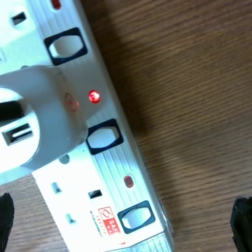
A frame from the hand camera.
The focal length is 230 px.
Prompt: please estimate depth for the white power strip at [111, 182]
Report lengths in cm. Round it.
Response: It's about 13 cm away.

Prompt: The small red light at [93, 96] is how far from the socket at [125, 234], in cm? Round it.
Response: The distance is about 9 cm.

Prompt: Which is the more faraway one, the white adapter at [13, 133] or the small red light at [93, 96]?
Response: The small red light is further away.

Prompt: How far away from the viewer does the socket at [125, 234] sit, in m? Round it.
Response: The camera is 0.14 m from the socket at [125, 234].

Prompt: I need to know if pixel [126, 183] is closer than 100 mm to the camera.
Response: no

